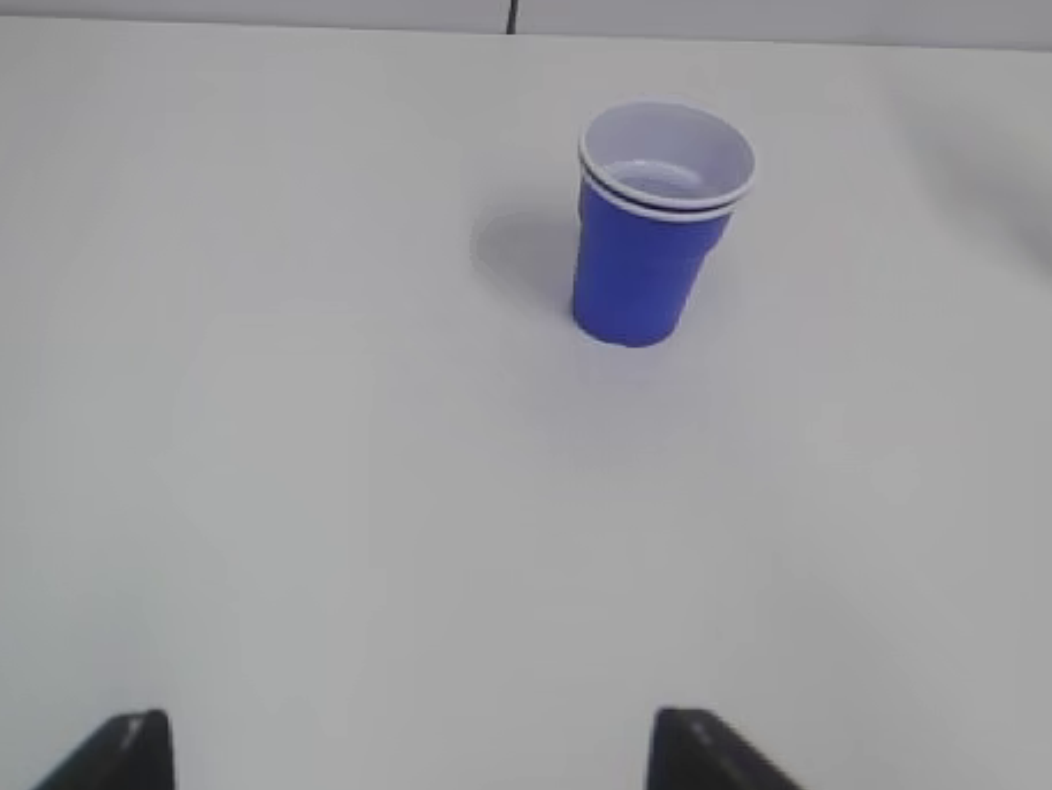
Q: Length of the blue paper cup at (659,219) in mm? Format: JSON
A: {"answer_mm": 101}
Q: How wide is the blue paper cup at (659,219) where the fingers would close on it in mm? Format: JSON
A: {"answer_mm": 58}
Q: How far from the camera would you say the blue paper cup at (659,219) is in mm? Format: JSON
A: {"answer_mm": 448}
